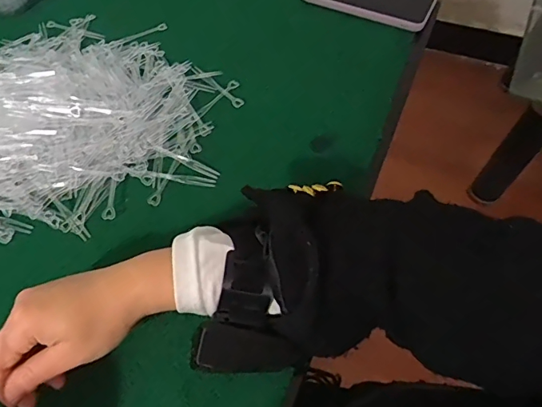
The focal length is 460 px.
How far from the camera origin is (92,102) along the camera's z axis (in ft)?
1.527

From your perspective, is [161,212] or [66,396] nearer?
[66,396]

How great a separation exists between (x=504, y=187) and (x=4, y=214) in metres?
1.372

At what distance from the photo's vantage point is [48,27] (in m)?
0.554

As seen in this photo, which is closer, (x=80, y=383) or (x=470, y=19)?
(x=80, y=383)

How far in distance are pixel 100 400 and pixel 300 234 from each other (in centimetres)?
19.4

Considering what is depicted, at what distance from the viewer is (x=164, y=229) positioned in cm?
42.6

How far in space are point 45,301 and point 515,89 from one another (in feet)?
3.114

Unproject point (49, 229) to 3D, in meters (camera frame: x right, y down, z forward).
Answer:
(-0.210, 0.024, 0.414)

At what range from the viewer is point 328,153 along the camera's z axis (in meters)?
0.459

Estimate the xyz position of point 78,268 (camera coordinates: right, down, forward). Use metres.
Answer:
(-0.173, 0.058, 0.400)

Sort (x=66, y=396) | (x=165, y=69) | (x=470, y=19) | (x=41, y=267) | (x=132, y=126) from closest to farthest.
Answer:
1. (x=66, y=396)
2. (x=41, y=267)
3. (x=132, y=126)
4. (x=165, y=69)
5. (x=470, y=19)

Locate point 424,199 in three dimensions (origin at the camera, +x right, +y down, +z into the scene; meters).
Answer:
(0.113, -0.005, 0.368)

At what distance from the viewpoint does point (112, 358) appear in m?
0.361

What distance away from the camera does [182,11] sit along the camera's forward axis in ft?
2.422

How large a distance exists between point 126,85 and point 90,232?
0.563ft

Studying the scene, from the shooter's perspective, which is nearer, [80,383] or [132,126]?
[80,383]

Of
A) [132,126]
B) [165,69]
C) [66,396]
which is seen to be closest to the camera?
[66,396]

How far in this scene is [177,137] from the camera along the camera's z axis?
1.541ft

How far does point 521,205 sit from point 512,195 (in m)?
0.039

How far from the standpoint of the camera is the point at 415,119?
1465mm

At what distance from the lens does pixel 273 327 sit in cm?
34.5

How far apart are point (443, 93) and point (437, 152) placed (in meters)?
0.178
